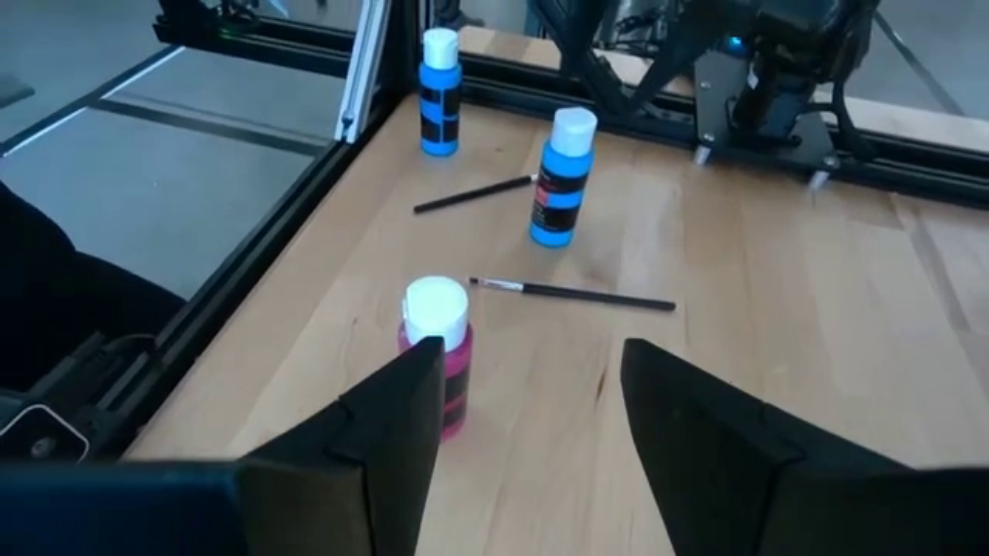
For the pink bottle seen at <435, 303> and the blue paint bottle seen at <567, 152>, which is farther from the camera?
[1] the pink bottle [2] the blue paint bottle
2
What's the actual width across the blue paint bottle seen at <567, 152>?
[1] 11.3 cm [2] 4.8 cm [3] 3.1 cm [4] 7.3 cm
3
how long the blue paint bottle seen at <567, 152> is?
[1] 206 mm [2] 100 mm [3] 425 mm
2
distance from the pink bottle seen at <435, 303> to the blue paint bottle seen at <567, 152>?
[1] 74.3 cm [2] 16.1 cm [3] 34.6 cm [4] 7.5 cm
2
